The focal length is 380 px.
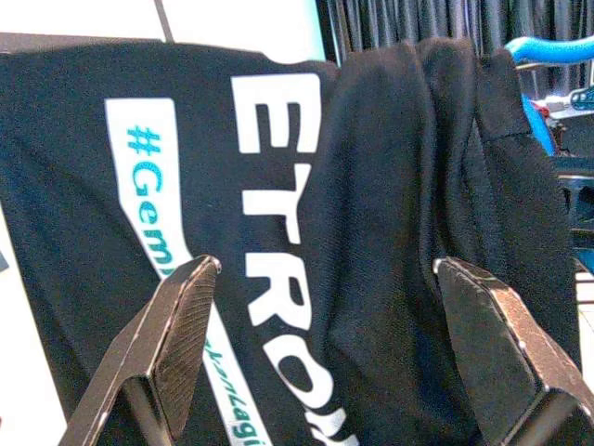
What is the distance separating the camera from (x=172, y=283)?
8.8 centimetres

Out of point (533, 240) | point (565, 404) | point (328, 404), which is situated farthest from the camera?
point (328, 404)

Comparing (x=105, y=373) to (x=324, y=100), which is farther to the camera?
(x=324, y=100)

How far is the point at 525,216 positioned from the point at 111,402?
12.2 cm

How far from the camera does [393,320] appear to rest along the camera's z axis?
0.139 meters

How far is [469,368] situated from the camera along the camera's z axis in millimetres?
91

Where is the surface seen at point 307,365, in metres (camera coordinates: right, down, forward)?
(0.003, 0.068, 0.178)

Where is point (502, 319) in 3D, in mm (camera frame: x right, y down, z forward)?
(42, 20, 77)

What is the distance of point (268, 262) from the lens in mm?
175

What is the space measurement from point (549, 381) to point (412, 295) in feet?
0.225

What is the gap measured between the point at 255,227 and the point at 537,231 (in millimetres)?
113

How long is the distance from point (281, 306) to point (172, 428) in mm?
105

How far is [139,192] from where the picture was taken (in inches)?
7.67

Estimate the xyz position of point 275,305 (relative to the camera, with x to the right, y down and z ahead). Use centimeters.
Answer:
(-1.3, 4.0, 18.0)

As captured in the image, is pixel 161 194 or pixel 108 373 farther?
pixel 161 194

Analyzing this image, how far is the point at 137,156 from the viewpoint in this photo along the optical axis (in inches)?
7.35

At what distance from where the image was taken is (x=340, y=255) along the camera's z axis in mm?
147

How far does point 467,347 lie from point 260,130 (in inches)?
4.66

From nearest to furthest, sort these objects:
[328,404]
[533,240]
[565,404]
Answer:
1. [565,404]
2. [533,240]
3. [328,404]

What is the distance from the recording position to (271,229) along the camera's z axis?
0.564 ft

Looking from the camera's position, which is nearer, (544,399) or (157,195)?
(544,399)

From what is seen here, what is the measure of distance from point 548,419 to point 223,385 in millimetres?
200

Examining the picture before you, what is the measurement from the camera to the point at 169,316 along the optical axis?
7.7 cm
